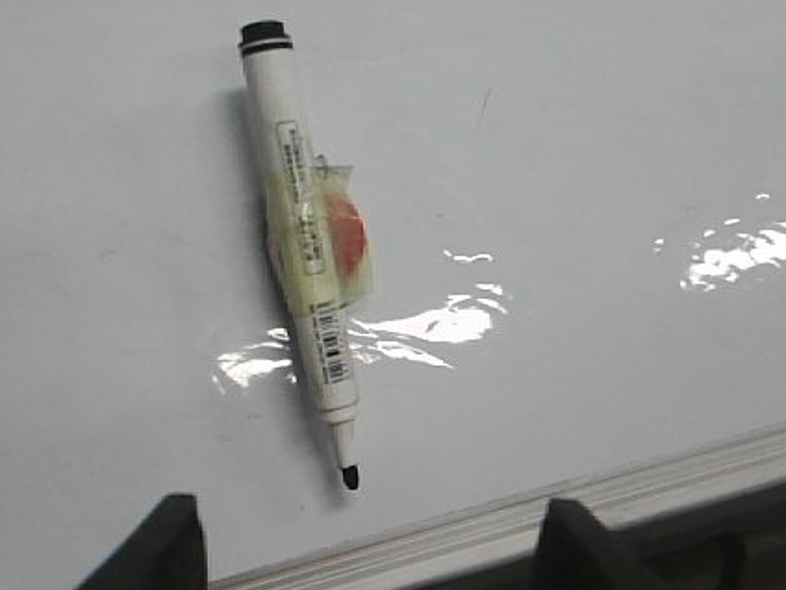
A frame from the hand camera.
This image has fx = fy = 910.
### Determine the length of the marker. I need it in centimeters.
13.7

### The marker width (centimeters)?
1.6

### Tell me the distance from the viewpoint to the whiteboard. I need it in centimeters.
31.3

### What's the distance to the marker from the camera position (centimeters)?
26.2

